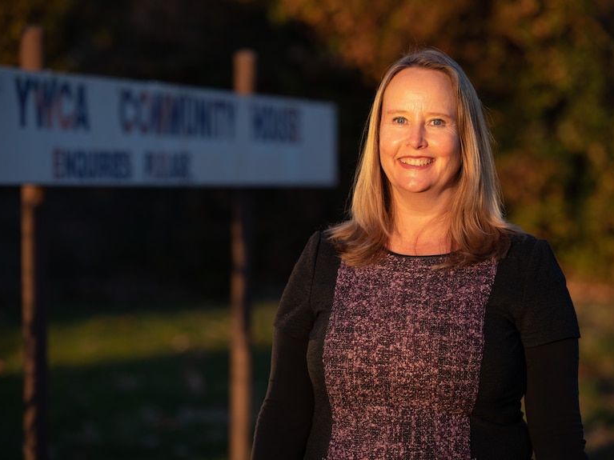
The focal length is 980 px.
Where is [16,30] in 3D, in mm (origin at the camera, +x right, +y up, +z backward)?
(-3497, 2408, -11766)

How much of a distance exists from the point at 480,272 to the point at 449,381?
28 centimetres

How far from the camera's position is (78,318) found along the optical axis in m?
10.8

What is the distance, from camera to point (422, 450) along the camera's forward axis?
7.71ft

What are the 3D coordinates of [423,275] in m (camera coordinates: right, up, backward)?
(0.29, -0.11, -2.44)

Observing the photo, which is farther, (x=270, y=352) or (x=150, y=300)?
(x=150, y=300)

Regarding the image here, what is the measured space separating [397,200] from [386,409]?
57cm

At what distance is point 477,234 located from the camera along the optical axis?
97.4 inches

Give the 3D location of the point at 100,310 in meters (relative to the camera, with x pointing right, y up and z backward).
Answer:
(-2.44, -0.94, -11.54)

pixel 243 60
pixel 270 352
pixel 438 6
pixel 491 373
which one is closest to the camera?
pixel 491 373

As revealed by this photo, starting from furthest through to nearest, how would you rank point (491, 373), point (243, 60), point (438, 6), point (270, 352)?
point (438, 6)
point (270, 352)
point (243, 60)
point (491, 373)

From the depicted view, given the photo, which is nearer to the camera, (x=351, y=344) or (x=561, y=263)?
(x=351, y=344)

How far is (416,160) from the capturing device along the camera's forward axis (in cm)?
250

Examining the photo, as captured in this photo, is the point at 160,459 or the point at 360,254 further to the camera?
the point at 160,459

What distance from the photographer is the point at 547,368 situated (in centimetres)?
230

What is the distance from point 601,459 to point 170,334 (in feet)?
16.2

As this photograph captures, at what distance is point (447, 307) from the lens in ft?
7.78

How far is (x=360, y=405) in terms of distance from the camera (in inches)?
94.6

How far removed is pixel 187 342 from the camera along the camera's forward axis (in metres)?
9.60

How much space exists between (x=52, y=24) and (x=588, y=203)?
722 cm

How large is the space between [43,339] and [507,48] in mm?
9643

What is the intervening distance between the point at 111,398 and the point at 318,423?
536 centimetres

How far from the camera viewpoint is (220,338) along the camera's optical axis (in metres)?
9.92
